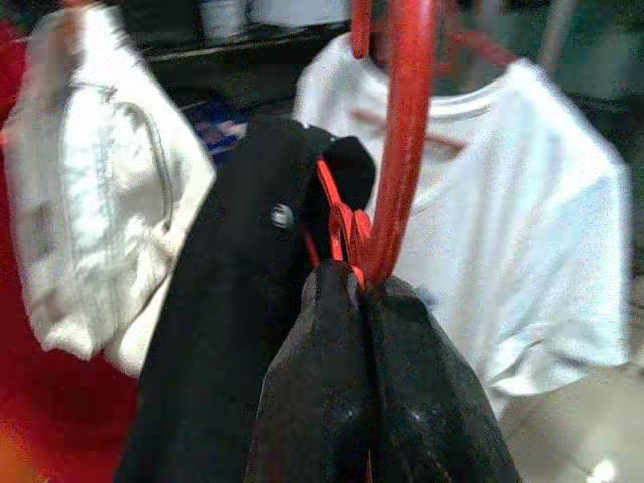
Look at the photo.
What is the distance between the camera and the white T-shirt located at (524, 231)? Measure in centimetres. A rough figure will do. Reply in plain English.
The white T-shirt located at (524, 231) is at a depth of 33 centimetres.

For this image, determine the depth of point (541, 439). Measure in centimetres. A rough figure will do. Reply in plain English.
The estimated depth of point (541, 439) from the camera is 90 centimetres.

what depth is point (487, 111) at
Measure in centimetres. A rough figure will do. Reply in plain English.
The camera sees point (487, 111) at a depth of 33 centimetres.

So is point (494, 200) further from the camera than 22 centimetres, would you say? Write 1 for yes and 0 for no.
1

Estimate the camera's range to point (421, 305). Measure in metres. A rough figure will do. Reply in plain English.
Relative to the camera, point (421, 305) sits at a depth of 0.08 metres.

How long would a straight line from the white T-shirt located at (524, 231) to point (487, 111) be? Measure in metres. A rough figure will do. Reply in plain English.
Measured in 3D, the distance from the white T-shirt located at (524, 231) to point (487, 111) is 0.10 metres.

